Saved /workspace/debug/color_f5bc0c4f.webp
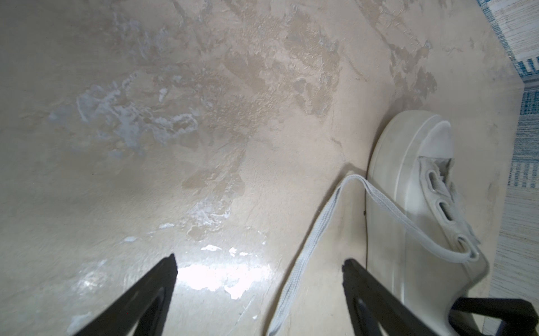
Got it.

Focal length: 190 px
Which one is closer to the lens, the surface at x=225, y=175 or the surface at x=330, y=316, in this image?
The surface at x=225, y=175
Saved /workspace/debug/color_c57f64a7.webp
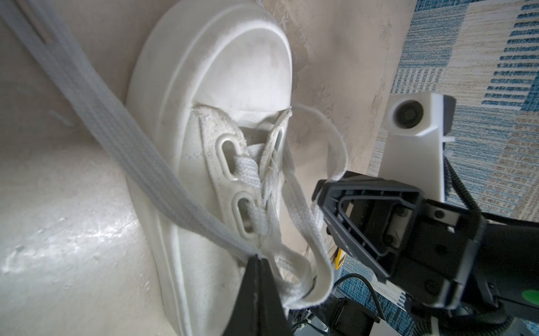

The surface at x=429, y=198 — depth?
Around 15.3 centimetres
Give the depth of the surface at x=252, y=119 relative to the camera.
Around 10.2 centimetres
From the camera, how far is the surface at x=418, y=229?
Around 13.8 centimetres
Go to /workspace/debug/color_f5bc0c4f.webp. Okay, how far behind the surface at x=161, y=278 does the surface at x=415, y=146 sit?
Around 10.9 centimetres
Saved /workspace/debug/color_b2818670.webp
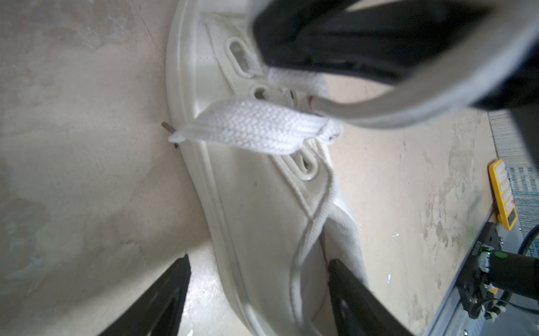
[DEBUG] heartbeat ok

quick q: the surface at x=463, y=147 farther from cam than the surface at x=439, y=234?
Yep
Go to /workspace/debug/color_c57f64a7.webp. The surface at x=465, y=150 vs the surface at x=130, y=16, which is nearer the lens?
The surface at x=130, y=16
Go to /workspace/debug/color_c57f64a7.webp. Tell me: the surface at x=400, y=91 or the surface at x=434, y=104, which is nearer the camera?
The surface at x=434, y=104
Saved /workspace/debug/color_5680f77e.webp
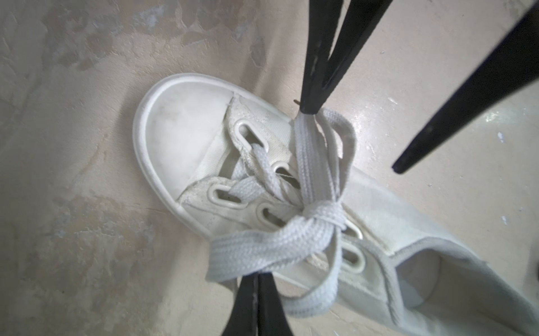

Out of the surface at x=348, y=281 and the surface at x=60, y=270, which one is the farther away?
The surface at x=60, y=270
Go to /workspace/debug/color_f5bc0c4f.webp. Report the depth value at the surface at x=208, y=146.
Around 14.4 centimetres
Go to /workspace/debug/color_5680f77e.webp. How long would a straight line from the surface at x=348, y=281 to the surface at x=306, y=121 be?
Around 8.0 centimetres
